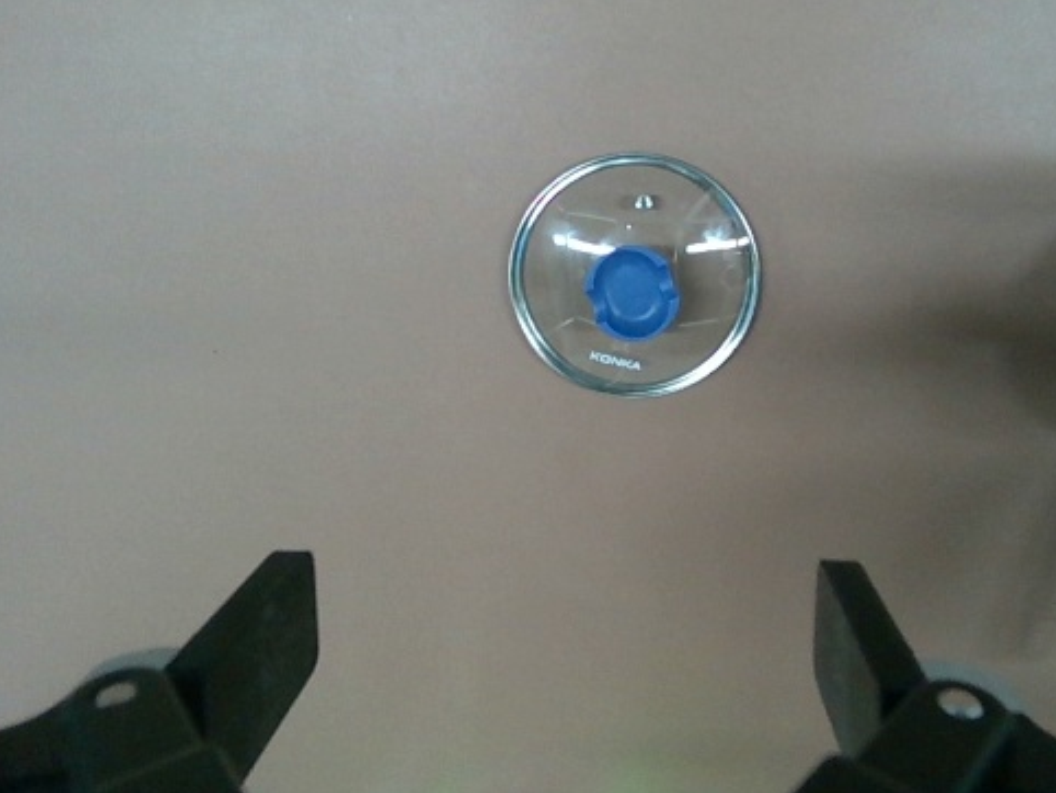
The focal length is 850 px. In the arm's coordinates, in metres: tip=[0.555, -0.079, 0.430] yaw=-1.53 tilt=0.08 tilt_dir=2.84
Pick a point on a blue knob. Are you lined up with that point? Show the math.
Blue knob: pixel (629, 288)
Where the gripper would land: (620, 286)
Gap right in the picture ≈ 0.006 m
Gap up in the picture ≈ -0.001 m
Picture right, in the arm's axes = (cos(yaw), sin(yaw)) = (cos(-1.53), sin(-1.53)) = (0.041, -0.999)
Picture up, in the arm's axes = (-sin(yaw), cos(yaw)) = (0.999, 0.041)
Move = gap right * picture right + gap up * picture up = 0.006 * (0.041, -0.999) + (-0.001) * (0.999, 0.041) = (-0.001, -0.006) m
Goal = tip + move = (0.555, -0.079) + (-0.001, -0.006) = (0.554, -0.085) m
Length of the move = sqrt((-0.001)^2 + (-0.006)^2) = 0.006 m
Lined up (within 0.02 m)? 0.006 < 0.02, so yes
